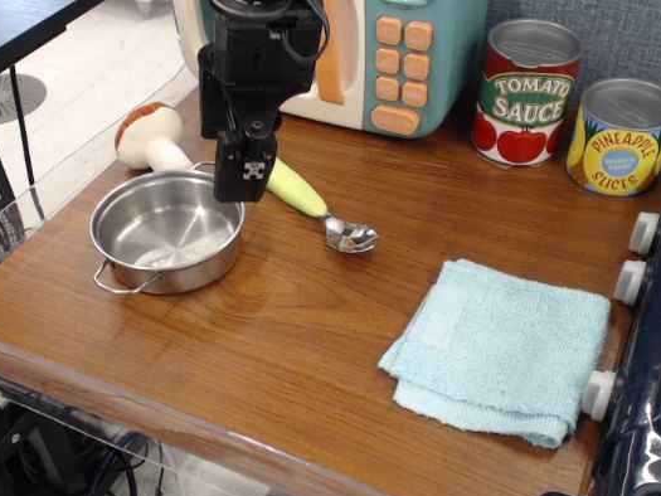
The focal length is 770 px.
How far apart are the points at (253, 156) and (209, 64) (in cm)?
7.7
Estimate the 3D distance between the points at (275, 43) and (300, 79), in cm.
2.7
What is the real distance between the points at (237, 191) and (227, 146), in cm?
4.2
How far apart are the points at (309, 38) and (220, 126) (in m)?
0.102
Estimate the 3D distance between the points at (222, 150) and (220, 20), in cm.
6.2
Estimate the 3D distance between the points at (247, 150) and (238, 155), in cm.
0.5
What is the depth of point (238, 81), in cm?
38.2
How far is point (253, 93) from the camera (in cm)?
38.5
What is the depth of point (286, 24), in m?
0.363
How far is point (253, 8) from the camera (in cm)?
35.1
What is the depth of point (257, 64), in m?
0.377
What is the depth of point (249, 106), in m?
0.378
